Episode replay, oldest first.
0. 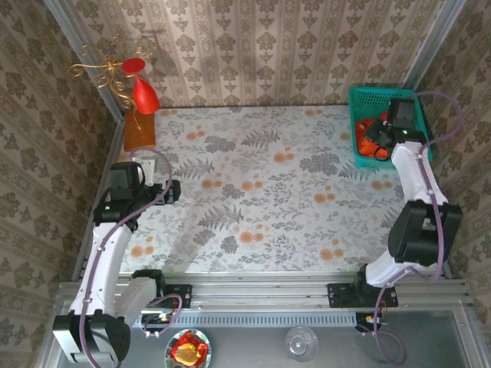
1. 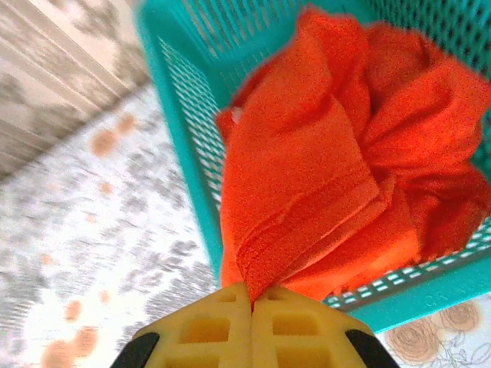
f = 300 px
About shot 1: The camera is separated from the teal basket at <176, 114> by 0.247 meters.
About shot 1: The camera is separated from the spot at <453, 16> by 0.236 meters.
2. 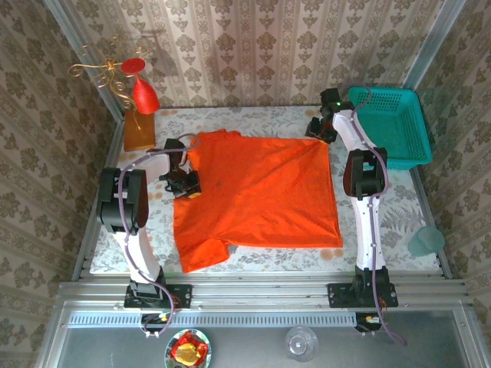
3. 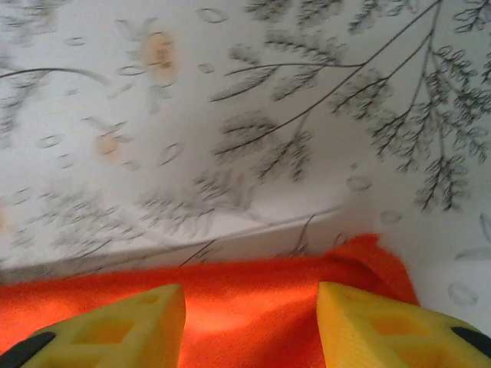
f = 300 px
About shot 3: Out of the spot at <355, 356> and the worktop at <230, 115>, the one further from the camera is the worktop at <230, 115>.
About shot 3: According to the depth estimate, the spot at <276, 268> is 0.108 meters from the camera.
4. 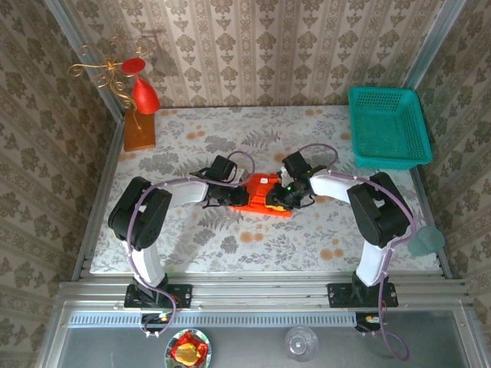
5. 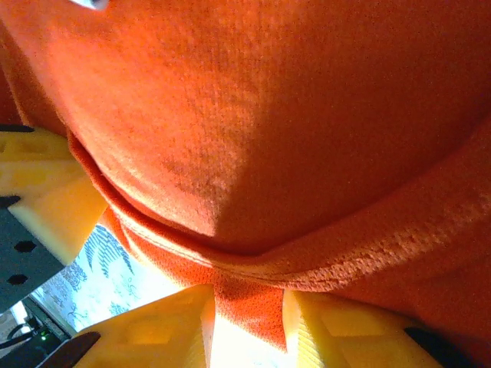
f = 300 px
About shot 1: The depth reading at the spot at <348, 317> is 0.068 meters.
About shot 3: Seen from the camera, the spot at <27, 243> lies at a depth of 0.140 meters.
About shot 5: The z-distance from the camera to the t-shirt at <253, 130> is 0.071 meters.
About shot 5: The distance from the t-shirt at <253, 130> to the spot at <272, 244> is 0.033 meters.
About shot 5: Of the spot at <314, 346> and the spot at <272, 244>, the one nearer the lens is the spot at <314, 346>.
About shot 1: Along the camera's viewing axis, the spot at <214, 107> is 0.330 meters out.
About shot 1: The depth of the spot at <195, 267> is 0.315 meters.
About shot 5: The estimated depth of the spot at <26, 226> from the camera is 0.099 meters.
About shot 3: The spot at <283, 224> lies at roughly 0.108 meters from the camera.
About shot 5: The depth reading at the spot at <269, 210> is 0.080 meters.
